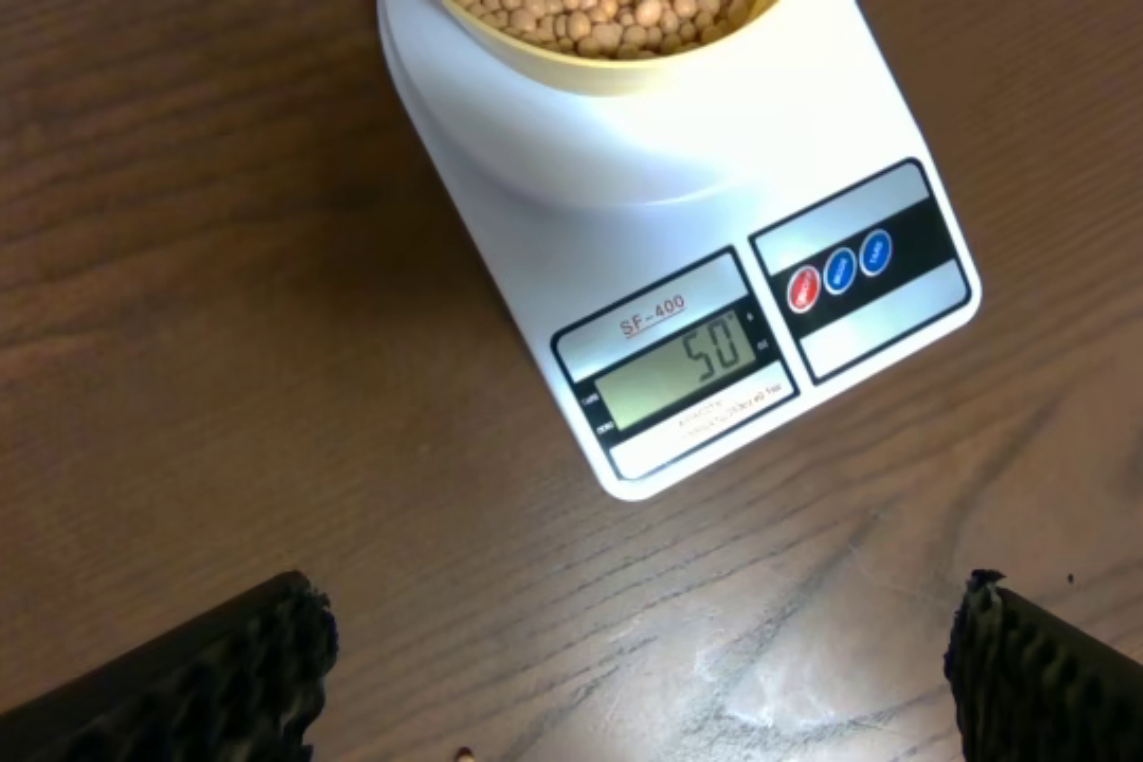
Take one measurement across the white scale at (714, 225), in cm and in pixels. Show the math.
Actual size ≈ 14.9 cm
Edge pixels: (488, 261), (884, 63)
Apparent size = √((884 - 488)² + (261 - 63)²) = 443 px
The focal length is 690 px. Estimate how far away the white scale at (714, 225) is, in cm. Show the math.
Distance from the camera = focal length · actual size / apparent size = 690 · 14.9 / 443 = 23.2 cm
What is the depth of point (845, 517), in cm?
25.0
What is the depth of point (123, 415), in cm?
21.9
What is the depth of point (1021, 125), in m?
0.26
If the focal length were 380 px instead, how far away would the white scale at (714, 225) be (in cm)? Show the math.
Distance from the camera = focal length · actual size / apparent size = 380 · 14.9 / 443 = 12.8 cm
